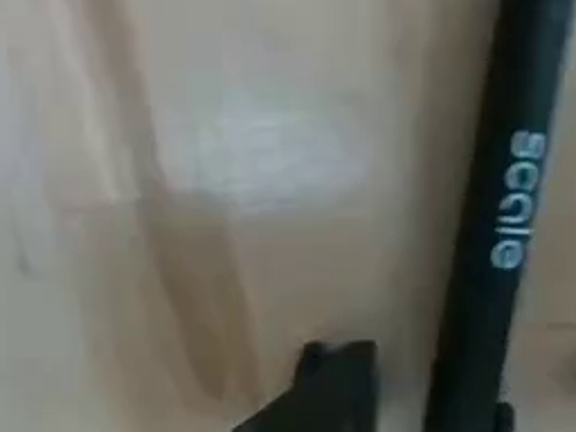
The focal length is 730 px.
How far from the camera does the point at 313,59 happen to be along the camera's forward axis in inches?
4.10

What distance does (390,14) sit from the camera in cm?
10.2

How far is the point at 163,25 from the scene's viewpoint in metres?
0.106

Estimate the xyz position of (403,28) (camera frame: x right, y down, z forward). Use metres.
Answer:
(0.016, -0.026, 0.102)

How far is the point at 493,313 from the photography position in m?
0.099

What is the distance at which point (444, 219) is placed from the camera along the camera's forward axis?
104 mm

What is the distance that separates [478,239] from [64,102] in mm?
60

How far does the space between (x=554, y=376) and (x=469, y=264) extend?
0.024 metres

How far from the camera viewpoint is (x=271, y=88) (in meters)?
0.106

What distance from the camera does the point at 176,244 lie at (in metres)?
0.111

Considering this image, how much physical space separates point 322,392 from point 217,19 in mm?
53

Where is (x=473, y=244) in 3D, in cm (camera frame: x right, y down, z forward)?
(2.6, 0.4, 9.9)

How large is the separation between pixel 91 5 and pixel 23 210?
0.030 m

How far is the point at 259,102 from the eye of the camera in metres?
0.106

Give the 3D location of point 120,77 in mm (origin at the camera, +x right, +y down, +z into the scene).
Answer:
(-22, -19, 108)

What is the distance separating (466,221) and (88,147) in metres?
0.054

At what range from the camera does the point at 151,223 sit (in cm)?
11.1

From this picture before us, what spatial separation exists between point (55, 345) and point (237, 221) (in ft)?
0.109
